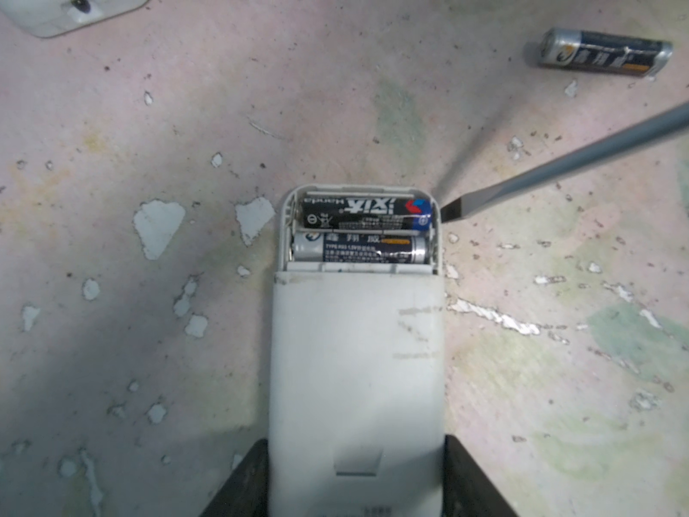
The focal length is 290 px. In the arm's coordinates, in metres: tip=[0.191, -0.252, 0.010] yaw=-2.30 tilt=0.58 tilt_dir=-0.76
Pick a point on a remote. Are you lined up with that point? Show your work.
Remote: at (357, 358)
Going straight down, the gripper lands at: (351, 450)
Error right in the picture ≈ 0.002 m
Error up in the picture ≈ 0.028 m
Picture right, in the arm's axes = (cos(yaw), sin(yaw)) = (cos(-2.30), sin(-2.30)) = (-0.666, -0.746)
Picture up, in the arm's axes = (-sin(yaw), cos(yaw)) = (0.746, -0.666)
Move = error right × picture right + error up × picture up = 0.002 × (-0.666, -0.746) + 0.028 × (0.746, -0.666) = (0.020, -0.020) m
New position = tip + move = (0.191, -0.252) + (0.020, -0.020) = (0.211, -0.272) m
Distance to move = √(0.020² + (-0.020)²) = 0.028 m
Lined up (within 0.02 m)? 0.028 ≥ 0.02, so no
